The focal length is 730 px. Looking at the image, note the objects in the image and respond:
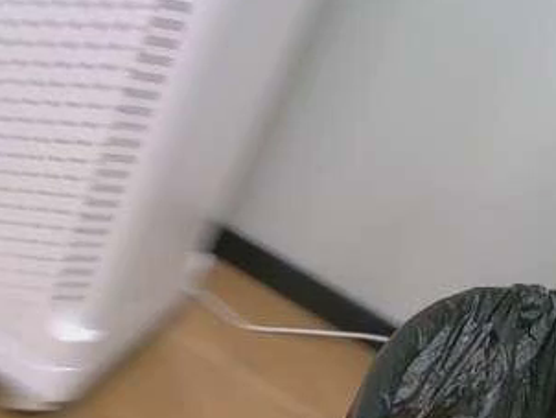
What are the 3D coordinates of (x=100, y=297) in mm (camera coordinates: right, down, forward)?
(-156, 79, 644)

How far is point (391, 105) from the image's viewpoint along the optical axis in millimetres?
1038

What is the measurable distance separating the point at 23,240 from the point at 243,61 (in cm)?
24.4

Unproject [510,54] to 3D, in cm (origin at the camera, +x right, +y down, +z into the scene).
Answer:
(30.8, -20.3, 96.9)

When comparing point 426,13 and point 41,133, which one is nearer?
point 41,133

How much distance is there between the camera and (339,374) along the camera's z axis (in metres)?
1.030

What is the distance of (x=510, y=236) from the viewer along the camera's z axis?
1.025 m

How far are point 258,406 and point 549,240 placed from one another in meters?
0.471

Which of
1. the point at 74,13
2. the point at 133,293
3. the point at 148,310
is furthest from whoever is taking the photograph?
the point at 148,310

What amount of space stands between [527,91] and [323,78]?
0.283m

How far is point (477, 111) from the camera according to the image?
3.282 ft

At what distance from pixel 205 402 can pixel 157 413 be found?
0.071 m

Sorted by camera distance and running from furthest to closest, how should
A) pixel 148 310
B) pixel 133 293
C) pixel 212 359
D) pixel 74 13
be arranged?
pixel 212 359 → pixel 148 310 → pixel 133 293 → pixel 74 13

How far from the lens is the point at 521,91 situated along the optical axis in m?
0.976

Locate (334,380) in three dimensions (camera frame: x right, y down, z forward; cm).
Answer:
(8.0, 24.5, 101.4)

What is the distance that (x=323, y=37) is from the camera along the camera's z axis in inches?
41.03

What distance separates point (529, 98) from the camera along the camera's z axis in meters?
0.975

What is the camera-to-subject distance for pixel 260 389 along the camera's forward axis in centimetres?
92.4

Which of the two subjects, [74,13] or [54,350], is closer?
[74,13]

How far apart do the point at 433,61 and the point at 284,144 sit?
0.813ft

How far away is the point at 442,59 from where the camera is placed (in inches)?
39.38

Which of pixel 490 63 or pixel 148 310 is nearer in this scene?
pixel 148 310

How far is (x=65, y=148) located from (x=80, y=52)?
0.077 m
